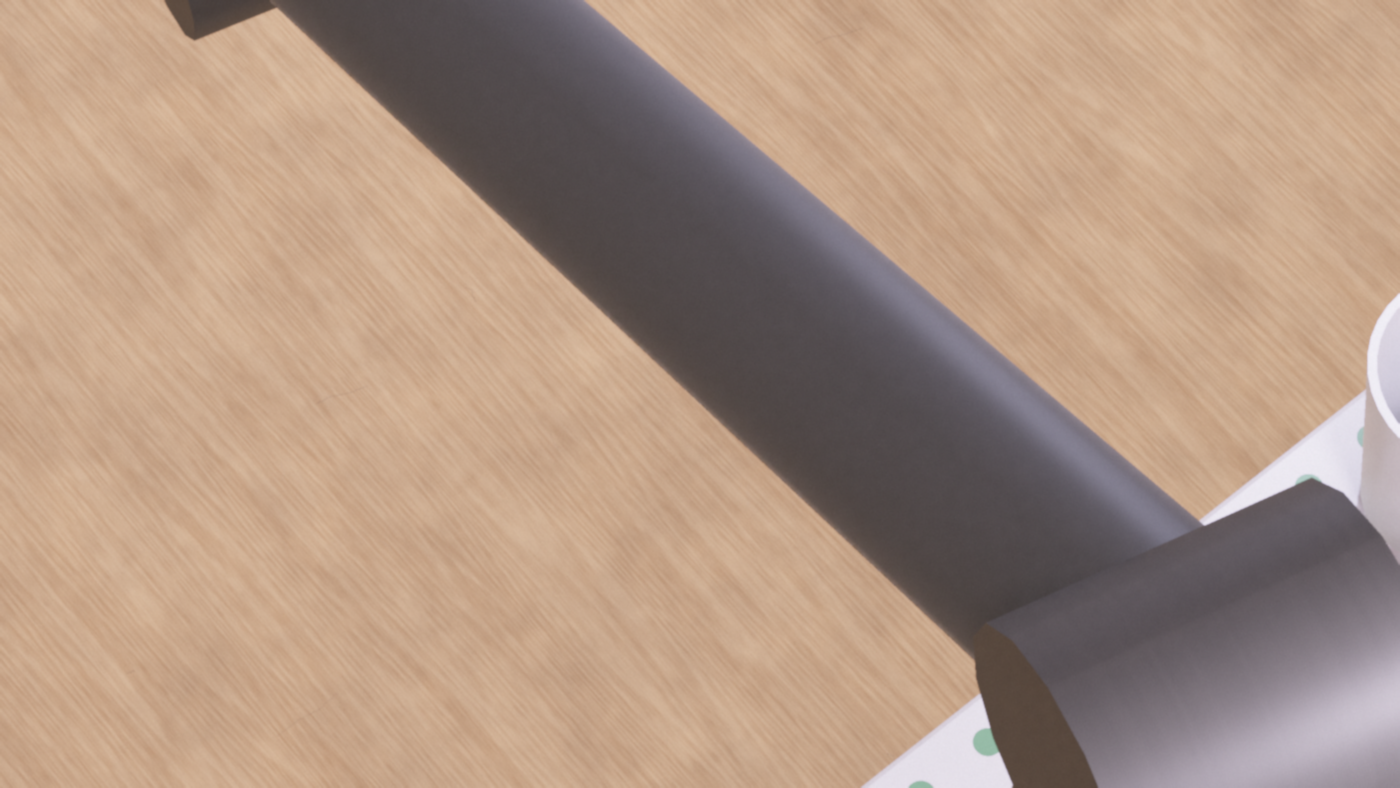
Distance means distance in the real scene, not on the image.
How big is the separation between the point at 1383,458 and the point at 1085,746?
1.824 feet

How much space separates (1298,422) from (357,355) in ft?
1.79

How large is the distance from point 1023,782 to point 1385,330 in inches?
19.73

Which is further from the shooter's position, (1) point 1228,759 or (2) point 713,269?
(2) point 713,269

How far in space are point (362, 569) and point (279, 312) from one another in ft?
0.56

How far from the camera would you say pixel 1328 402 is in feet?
8.21

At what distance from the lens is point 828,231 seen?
101.8cm

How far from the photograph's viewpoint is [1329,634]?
889mm

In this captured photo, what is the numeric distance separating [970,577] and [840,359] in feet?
0.23

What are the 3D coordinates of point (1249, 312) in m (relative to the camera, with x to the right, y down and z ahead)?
(0.322, -0.048, 2.526)

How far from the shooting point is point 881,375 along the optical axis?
974 mm

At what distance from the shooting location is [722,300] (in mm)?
1010

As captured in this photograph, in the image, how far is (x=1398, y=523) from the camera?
1.45 meters

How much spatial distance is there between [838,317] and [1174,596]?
13.0cm

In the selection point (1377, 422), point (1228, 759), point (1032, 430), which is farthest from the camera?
point (1377, 422)

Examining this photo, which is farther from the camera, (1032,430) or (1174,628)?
(1032,430)

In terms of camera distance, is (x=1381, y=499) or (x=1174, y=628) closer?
(x=1174, y=628)

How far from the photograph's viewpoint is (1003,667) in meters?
0.91

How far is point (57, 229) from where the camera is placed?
8.352ft

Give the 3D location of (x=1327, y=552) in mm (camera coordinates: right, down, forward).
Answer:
(131, 33, 898)

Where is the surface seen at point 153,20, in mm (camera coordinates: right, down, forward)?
(-330, -226, 2608)

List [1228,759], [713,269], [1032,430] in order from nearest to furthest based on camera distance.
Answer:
[1228,759] → [1032,430] → [713,269]

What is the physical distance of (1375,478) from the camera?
143.6 cm
